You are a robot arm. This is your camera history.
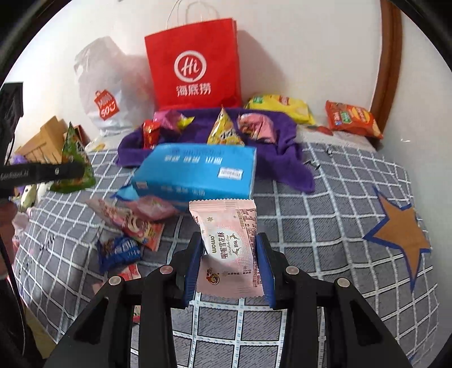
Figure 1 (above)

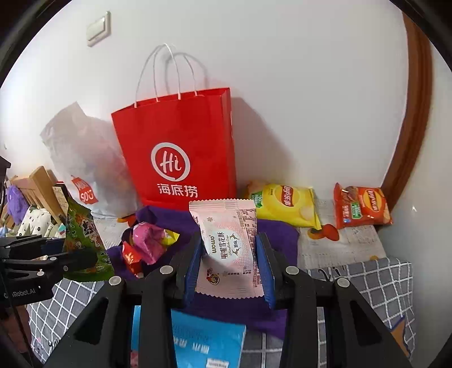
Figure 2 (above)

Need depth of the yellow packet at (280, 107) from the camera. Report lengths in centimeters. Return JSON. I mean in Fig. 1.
{"value_cm": 39.2}
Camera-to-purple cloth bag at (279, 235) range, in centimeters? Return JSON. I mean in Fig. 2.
{"value_cm": 32.1}
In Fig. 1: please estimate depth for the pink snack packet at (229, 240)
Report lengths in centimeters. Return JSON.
{"value_cm": 11.1}
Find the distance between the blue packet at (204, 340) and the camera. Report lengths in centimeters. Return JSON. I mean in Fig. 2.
{"value_cm": 15.3}
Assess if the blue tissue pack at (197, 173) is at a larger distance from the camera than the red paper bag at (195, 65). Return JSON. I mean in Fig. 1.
{"value": false}
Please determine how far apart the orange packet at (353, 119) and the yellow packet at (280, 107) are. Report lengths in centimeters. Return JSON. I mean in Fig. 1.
{"value_cm": 22.6}
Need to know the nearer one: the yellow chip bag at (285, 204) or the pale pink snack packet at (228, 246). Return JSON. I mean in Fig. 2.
{"value": "pale pink snack packet"}
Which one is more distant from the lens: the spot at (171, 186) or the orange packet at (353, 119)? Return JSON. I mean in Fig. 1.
{"value": "orange packet at (353, 119)"}
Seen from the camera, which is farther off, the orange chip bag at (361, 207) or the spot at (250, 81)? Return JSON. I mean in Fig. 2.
{"value": "orange chip bag at (361, 207)"}
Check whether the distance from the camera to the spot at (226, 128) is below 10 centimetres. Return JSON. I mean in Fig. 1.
{"value": false}
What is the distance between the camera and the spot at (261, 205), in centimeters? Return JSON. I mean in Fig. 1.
{"value_cm": 23.2}
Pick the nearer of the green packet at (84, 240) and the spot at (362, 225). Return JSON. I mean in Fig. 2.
{"value": "green packet at (84, 240)"}
